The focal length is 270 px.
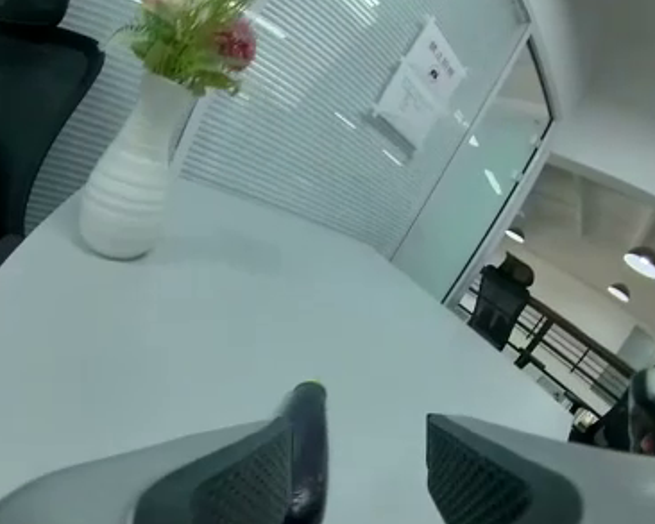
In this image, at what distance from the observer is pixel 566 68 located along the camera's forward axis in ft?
4.367

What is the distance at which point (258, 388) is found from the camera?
0.230m

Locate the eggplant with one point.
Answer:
[308,451]

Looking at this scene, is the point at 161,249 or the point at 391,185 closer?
the point at 161,249

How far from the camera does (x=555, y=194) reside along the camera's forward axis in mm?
3901

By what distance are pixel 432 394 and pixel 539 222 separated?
5604mm

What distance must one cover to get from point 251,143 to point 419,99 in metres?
0.723

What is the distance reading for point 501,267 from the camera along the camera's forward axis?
1.615m

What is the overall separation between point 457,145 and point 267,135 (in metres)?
0.973

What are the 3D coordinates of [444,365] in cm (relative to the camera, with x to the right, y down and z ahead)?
(21.2, 19.0, 44.1)

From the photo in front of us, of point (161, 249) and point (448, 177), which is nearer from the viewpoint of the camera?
point (161, 249)

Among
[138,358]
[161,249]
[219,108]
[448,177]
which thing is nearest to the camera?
[138,358]

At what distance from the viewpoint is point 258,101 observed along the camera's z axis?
79.5cm

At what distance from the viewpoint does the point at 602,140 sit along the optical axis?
4.589ft

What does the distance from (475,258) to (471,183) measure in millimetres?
684

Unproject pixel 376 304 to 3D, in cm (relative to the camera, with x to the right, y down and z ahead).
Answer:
(10.6, 9.3, 57.5)

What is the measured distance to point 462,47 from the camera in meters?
0.979

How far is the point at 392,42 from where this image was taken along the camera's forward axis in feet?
2.828
